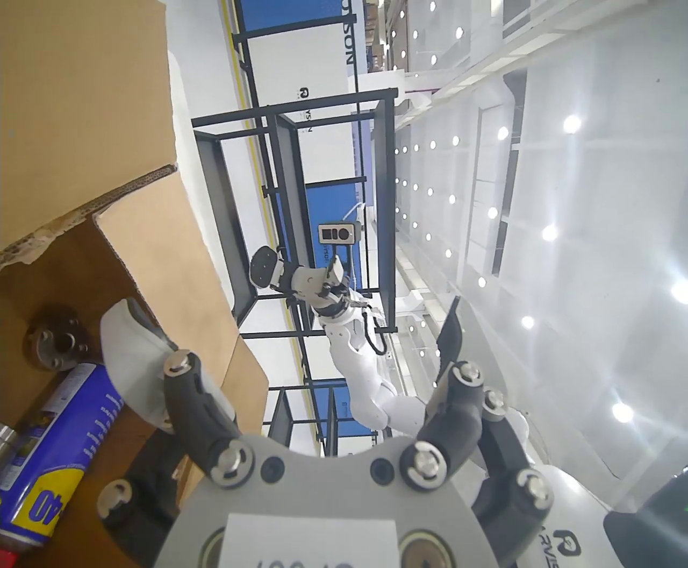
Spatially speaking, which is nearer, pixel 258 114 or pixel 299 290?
pixel 299 290

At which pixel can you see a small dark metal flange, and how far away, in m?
[56,335], 0.250 m

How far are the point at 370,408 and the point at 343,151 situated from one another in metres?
2.676

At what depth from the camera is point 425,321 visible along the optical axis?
590.6cm

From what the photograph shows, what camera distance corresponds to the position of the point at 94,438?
231mm

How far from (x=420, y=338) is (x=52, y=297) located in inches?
239.14

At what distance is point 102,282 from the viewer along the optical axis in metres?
0.269

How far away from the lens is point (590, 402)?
146.90 inches

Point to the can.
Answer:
(48,452)

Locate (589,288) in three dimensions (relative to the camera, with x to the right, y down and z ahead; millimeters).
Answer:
(3811, -4, 3540)

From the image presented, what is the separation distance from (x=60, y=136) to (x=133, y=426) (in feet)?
0.895

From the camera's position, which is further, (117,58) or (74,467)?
(74,467)

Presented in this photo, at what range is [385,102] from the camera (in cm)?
68.3

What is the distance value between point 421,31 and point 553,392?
6913mm

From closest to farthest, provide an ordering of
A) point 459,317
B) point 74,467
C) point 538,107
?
point 459,317
point 74,467
point 538,107

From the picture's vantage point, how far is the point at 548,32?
288.0cm

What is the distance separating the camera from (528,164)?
12.948ft

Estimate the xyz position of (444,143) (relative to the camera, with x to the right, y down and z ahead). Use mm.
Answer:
(2452, -3074, 5340)

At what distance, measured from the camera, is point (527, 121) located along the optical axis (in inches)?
149.79
